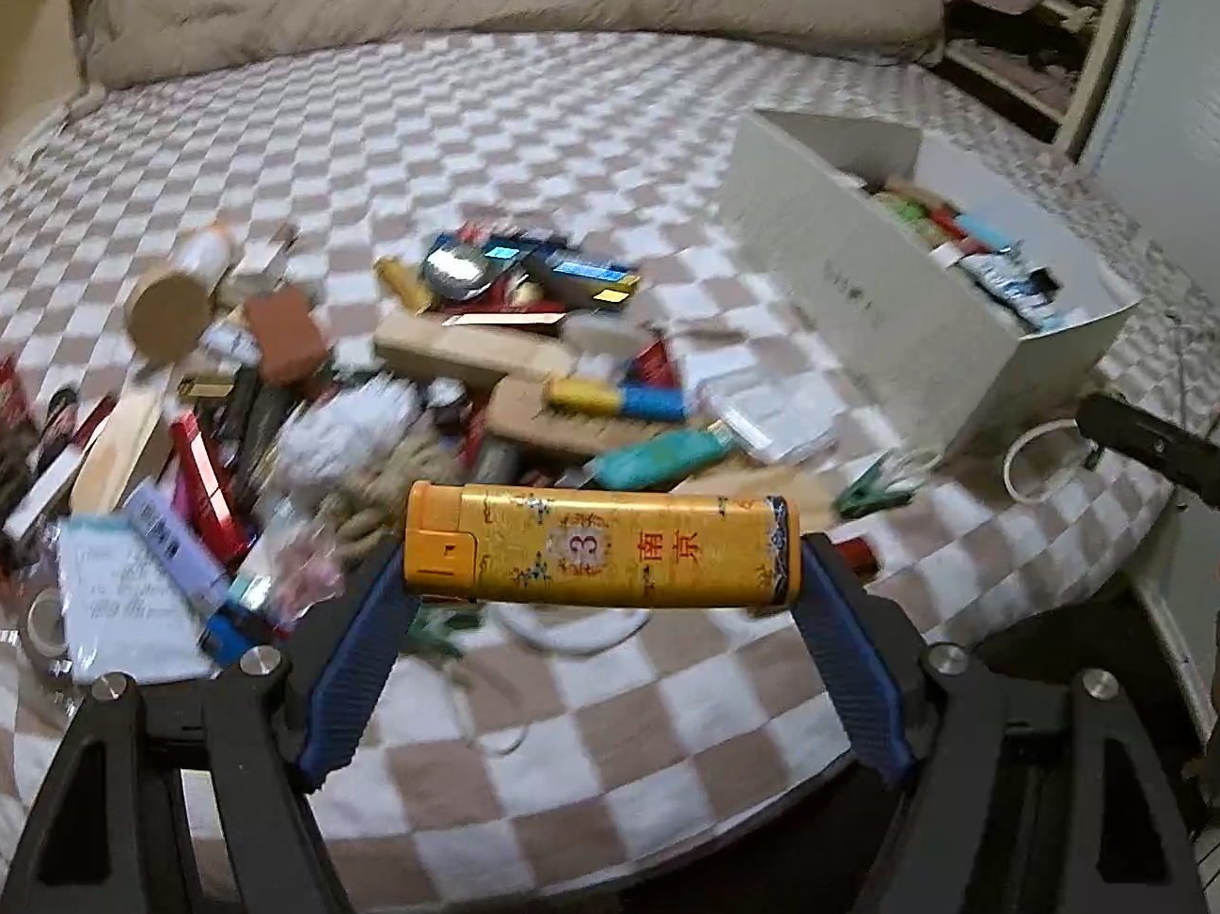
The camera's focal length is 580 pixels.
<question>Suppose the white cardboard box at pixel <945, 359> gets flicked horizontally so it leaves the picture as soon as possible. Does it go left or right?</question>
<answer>right</answer>
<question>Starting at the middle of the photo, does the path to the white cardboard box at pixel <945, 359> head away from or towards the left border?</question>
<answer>away from</answer>
